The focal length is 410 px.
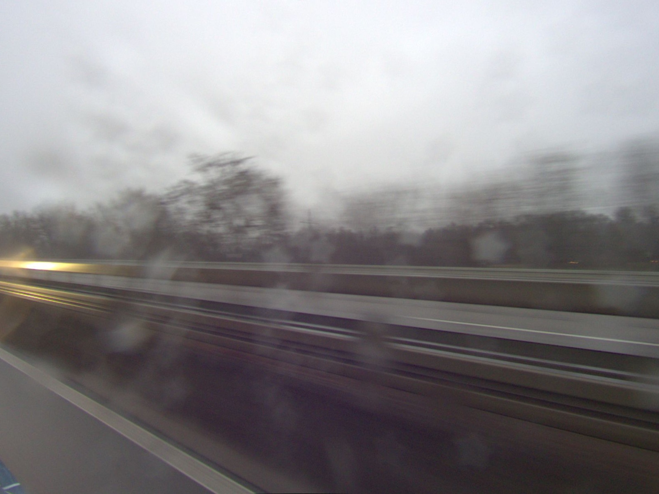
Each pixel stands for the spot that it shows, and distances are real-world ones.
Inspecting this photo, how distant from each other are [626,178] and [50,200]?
242 ft

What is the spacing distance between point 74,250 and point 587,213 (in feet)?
169

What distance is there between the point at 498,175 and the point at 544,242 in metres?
4.34

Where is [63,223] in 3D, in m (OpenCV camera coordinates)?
(-33.77, -2.85, 50.12)

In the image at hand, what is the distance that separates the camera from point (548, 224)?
19.6 m

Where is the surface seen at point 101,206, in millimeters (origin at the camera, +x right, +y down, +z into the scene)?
(-28071, -4873, 48892)

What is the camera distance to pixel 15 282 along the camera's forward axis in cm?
1062

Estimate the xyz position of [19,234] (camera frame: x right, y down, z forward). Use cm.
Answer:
(-4784, -181, 6047)

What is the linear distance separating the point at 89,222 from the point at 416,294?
5176 cm

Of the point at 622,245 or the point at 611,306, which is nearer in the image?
the point at 611,306

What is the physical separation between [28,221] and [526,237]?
2406 inches

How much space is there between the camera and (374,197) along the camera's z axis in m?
23.0

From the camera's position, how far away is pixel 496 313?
2802 millimetres

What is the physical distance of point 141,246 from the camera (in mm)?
42774

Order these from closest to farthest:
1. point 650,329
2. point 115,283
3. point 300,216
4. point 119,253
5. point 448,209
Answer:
point 650,329, point 115,283, point 448,209, point 300,216, point 119,253

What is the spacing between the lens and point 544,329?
108 inches

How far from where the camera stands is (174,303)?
13535mm

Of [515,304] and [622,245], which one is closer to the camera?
[515,304]

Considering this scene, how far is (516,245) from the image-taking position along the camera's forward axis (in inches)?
744

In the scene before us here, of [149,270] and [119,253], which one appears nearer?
[149,270]

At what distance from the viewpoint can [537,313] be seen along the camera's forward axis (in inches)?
108

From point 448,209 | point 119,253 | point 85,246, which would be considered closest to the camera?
point 448,209

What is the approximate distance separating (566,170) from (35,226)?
204 ft
